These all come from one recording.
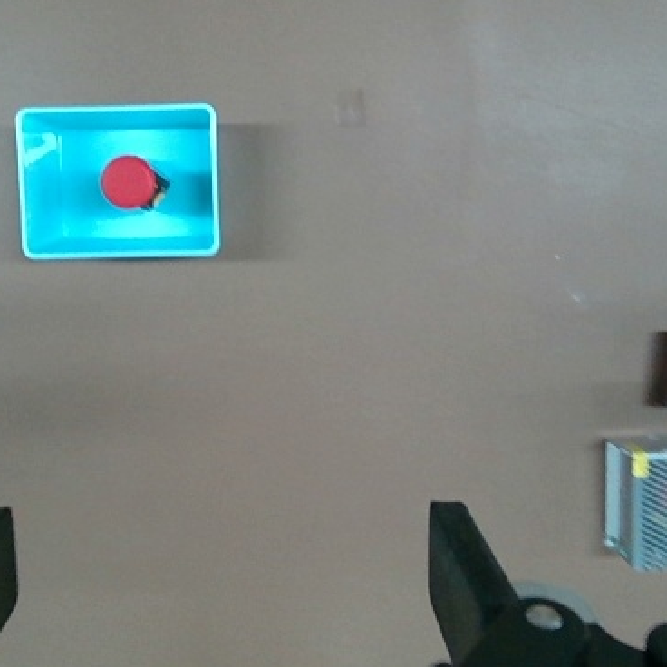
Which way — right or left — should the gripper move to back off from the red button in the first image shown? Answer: Right
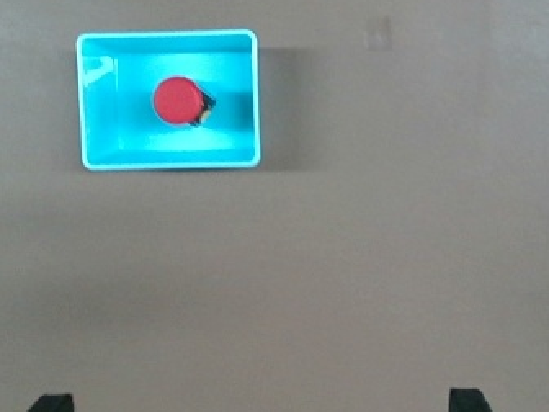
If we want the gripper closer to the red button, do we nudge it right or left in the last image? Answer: Left
